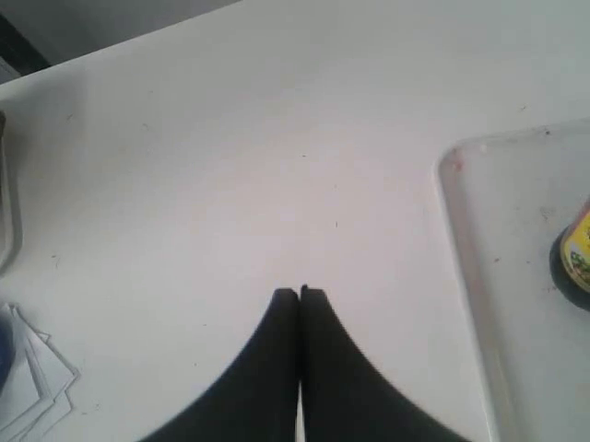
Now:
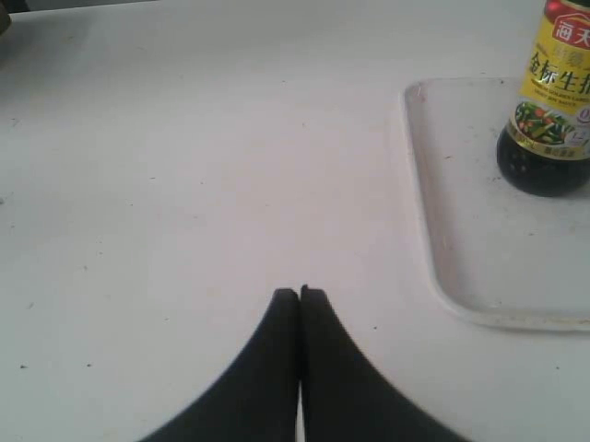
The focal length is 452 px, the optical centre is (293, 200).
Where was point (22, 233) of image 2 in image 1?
[111, 416]
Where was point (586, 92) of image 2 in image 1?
out of view
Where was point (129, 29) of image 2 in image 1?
[124, 95]
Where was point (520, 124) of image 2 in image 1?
[577, 270]
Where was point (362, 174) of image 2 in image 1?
[410, 296]
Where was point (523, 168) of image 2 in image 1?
[581, 297]
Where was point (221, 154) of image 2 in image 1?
[264, 282]
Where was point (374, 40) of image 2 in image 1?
[391, 69]
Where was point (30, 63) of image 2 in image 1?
[42, 167]
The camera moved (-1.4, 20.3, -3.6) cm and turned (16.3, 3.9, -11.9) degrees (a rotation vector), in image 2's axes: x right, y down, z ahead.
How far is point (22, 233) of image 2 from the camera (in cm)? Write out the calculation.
In image 1: (111, 416)
Lens distortion: small
Without the rotation = (111, 416) rotated by (-16.3, -3.9, 11.9) degrees = (-33, 556)
Disparity in y = 556 - 233 = 323 px
Pixels from centre = 556 - 200 = 356 px
Depth = (focal length · move down - pixels from centre · move ahead) / disparity = (452 · 20.3 - 356 · (-3.6)) / 323 = (9175.6 - (-1281.6)) / 323 = 10457.2 / 323 = 32.4 cm
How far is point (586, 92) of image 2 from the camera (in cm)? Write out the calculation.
In image 1: out of view, so can't triangulate
Depth by eye ≈ 26.1 cm
